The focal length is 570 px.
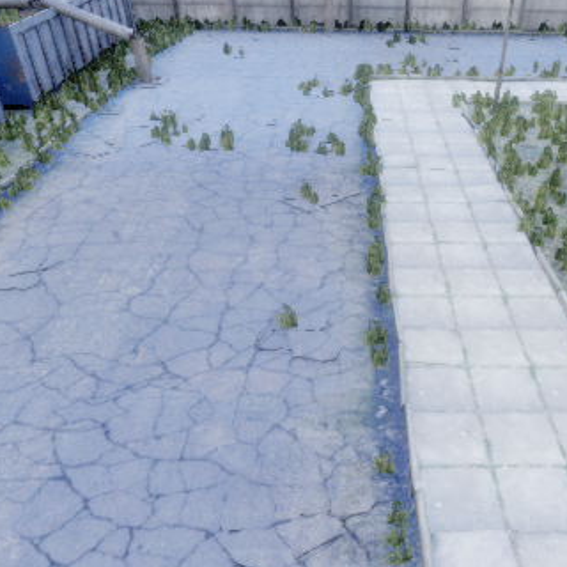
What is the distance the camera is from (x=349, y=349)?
9.03 m

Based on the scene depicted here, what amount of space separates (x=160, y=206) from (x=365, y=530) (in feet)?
31.9

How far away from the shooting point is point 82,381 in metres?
8.81

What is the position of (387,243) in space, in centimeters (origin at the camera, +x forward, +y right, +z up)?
(1167, 217, 75)

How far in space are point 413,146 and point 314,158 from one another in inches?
118

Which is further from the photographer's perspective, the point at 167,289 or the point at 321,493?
the point at 167,289

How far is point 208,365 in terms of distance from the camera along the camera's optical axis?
29.3 feet

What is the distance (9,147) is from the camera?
57.6ft

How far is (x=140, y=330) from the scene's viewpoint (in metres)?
9.85

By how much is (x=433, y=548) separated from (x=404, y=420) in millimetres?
2001

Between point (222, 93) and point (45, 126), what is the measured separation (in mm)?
6073

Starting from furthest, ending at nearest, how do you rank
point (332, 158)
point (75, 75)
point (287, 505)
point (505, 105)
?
1. point (75, 75)
2. point (505, 105)
3. point (332, 158)
4. point (287, 505)

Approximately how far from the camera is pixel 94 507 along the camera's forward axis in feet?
22.3

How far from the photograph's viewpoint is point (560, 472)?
21.7ft

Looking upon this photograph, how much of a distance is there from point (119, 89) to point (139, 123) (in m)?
3.80

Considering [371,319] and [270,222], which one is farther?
[270,222]

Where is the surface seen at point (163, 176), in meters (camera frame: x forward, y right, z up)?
(15.46, -2.88, 2.54)

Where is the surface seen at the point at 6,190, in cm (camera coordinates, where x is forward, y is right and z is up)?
(1504, -644, 202)

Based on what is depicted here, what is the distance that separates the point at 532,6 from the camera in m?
29.8

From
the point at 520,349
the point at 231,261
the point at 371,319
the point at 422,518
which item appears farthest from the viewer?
the point at 231,261

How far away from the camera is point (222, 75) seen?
23784 mm

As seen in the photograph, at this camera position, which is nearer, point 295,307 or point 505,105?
point 295,307

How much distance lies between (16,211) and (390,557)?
459 inches
